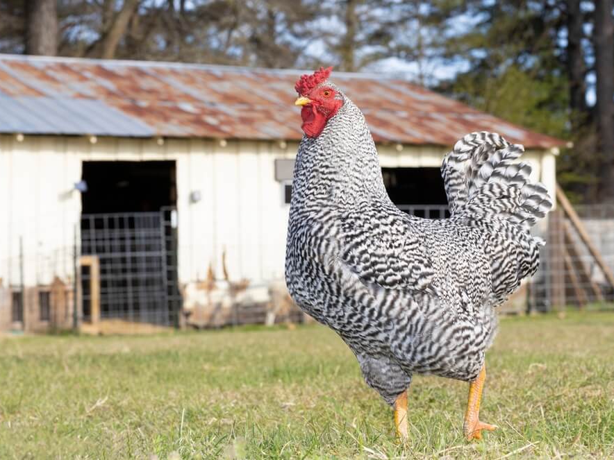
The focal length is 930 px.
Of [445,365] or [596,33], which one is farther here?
[596,33]

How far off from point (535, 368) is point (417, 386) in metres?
1.34

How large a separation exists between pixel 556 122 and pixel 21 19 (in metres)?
16.9

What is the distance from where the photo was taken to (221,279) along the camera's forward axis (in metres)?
16.4

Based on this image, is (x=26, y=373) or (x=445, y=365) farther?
(x=26, y=373)

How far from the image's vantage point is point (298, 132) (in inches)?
671

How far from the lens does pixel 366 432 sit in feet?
17.0

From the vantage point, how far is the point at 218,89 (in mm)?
19330

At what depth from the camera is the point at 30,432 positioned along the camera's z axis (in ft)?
19.1

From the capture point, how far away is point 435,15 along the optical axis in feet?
105

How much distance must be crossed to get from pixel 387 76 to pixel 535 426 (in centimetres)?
1834

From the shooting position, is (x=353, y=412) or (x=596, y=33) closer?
(x=353, y=412)

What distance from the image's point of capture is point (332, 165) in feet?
17.5

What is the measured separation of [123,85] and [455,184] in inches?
528

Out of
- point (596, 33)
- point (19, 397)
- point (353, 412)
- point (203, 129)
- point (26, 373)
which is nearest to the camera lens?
point (353, 412)

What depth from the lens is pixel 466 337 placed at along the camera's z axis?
505 cm

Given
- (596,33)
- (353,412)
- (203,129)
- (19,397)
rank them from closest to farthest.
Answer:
(353,412)
(19,397)
(203,129)
(596,33)

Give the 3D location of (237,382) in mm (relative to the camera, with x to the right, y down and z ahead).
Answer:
(-593, 1311, 8006)

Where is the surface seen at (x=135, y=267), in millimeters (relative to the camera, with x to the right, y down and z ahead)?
(-3342, 732, 18234)

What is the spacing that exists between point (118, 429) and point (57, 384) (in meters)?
2.56

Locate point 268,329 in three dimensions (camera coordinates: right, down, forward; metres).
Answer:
(-0.65, 1.69, 15.77)

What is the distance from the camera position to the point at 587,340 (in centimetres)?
1166

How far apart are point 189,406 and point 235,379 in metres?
1.69
